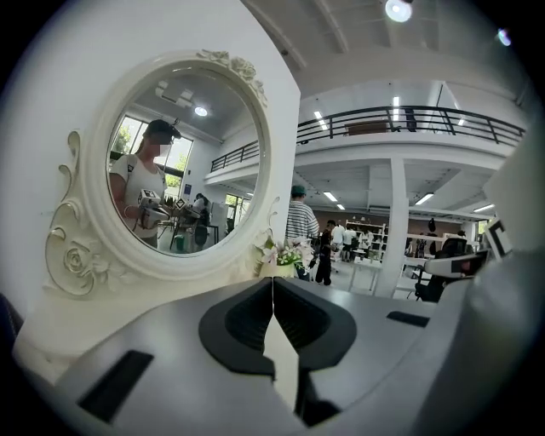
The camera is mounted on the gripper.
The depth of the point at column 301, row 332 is 6.7 cm.
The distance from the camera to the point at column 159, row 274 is 20.6 cm.
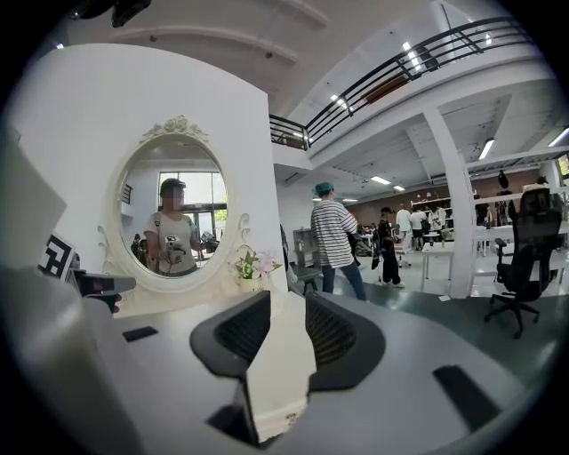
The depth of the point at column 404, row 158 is 257.7 cm.
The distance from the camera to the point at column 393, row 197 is 448.7 cm.
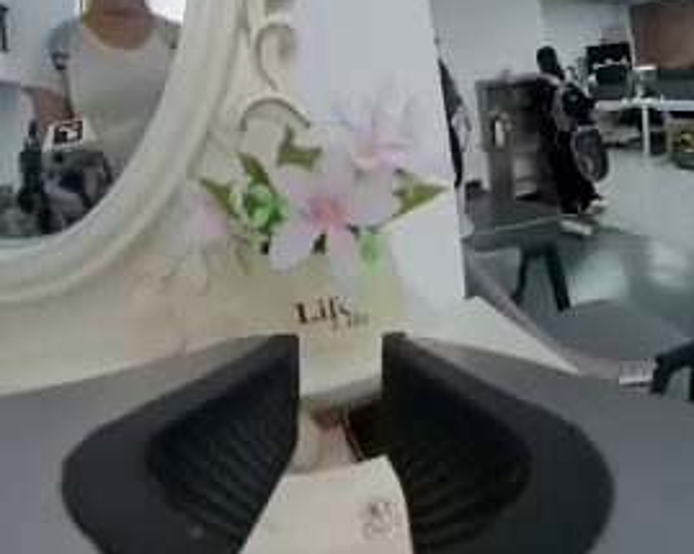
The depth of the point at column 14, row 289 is 31.5 cm.
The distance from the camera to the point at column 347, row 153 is 19.8 cm.
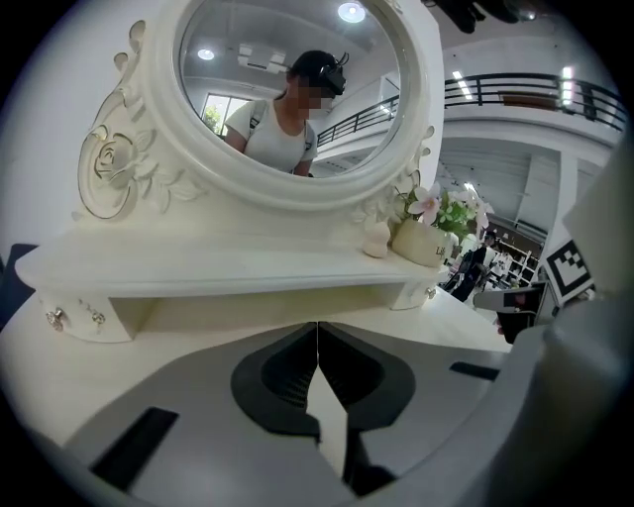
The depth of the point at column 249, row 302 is 20.3 cm.
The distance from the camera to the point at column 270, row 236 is 21.7 cm.
